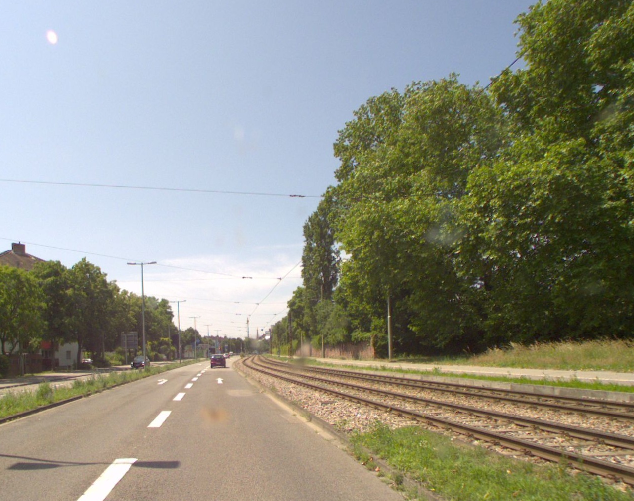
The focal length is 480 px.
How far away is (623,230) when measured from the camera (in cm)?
2851

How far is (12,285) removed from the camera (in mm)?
32383

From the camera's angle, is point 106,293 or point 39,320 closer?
point 39,320

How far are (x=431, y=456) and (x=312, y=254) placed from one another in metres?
68.2

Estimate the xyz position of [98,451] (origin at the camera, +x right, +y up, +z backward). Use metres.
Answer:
(-3.38, -3.03, -6.63)

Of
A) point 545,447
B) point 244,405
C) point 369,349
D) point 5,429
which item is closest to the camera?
point 545,447

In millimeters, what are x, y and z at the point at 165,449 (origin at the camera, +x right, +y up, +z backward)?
(-2378, -3071, -6980)

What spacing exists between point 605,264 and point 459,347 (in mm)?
19963

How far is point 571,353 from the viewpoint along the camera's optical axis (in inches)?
940

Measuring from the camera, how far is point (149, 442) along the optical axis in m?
7.52

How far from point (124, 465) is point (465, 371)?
19214mm

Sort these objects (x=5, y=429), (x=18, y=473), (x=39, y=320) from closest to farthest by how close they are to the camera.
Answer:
(x=18, y=473)
(x=5, y=429)
(x=39, y=320)

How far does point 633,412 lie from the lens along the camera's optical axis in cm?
1071

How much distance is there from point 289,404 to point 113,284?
57.4m

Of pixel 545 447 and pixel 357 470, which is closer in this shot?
pixel 357 470

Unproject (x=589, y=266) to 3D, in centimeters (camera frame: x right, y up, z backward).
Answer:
(1290, -112, -2782)

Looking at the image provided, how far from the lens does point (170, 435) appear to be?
27.2 ft

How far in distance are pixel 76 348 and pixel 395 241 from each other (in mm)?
54364

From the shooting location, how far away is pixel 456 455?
222 inches

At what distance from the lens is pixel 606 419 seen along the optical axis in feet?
30.8

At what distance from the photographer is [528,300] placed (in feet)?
113

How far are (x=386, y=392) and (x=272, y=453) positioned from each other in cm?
877

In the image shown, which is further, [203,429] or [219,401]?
[219,401]
